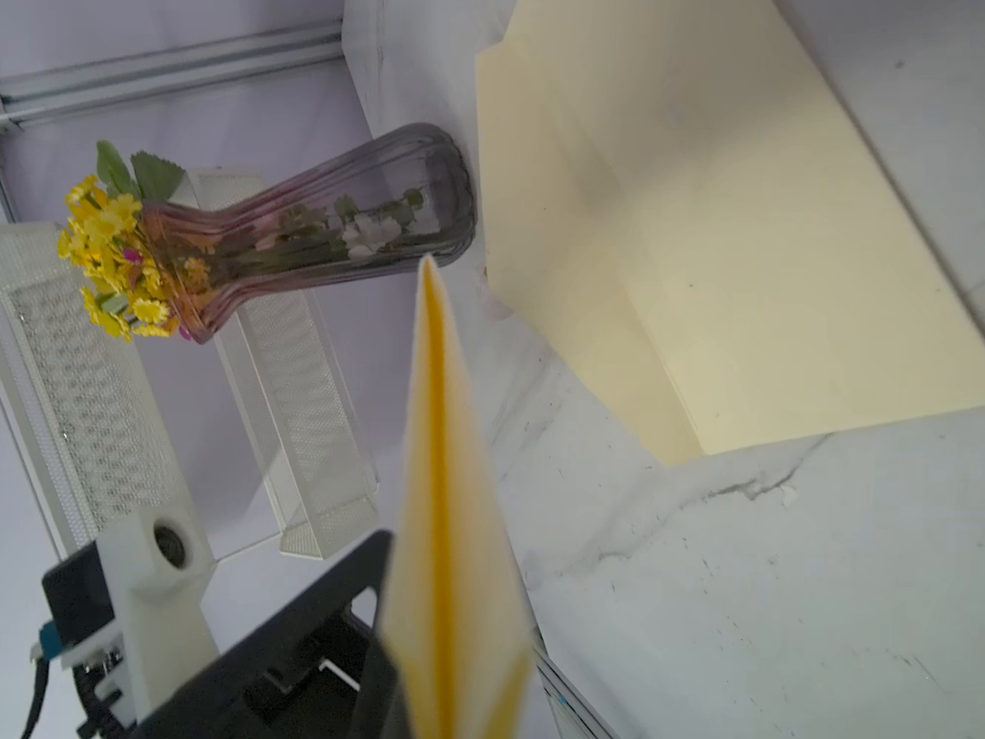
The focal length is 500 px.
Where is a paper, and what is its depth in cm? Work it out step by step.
Location: (708, 247)
Opposite edges: (528, 319), (851, 121)
Size in pixels = √((851 − 528)² + (319 − 121)²) = 379 px
Physical size ≈ 13.6 cm
Depth = focal length × physical size / size in pixels = 500 × 13.6 / 379 = 17.9 cm
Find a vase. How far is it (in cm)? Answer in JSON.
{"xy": [373, 210], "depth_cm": 35.6}
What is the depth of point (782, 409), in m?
0.181
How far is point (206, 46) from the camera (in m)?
0.542
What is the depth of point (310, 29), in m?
0.567
